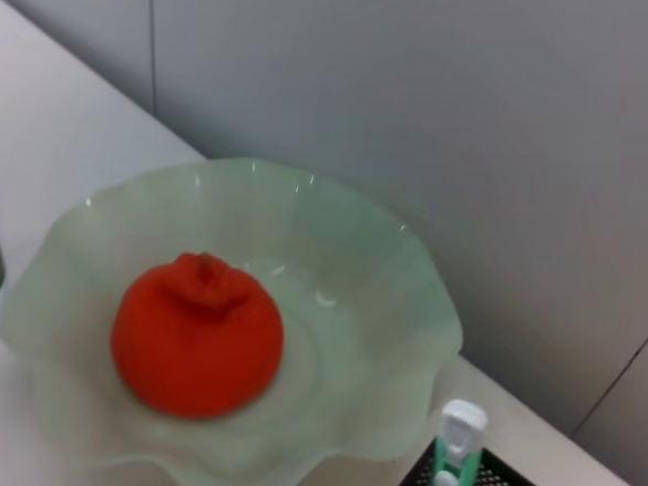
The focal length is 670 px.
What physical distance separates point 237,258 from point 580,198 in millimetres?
203

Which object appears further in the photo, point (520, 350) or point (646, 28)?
point (520, 350)

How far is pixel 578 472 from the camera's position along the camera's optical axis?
14.08 inches

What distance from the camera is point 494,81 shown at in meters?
0.34

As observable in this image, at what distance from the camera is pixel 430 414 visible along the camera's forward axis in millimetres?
368

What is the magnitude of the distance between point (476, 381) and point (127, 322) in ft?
0.65

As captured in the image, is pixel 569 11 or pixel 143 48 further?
pixel 143 48

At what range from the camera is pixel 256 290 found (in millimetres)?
351

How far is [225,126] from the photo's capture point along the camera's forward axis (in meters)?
0.51

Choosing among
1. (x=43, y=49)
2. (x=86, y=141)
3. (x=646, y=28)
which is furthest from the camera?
(x=43, y=49)

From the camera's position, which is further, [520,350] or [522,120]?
[520,350]

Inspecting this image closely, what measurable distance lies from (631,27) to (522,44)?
52 mm

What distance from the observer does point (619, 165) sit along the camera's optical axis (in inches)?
12.77

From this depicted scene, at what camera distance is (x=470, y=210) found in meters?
0.40

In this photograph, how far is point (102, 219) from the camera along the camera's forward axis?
37.4 centimetres

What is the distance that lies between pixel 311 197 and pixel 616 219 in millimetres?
172

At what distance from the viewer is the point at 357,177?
1.469 ft

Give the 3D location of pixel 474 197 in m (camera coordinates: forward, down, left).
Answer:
(0.392, -0.027, -0.088)

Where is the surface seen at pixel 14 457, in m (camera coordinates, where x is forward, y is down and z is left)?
(0.320, 0.100, 0.144)

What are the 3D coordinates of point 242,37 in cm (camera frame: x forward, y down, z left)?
(45.1, -13.8, 5.5)

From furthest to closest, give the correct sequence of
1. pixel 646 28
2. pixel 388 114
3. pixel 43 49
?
1. pixel 43 49
2. pixel 388 114
3. pixel 646 28

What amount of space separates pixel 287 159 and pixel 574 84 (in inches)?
8.78
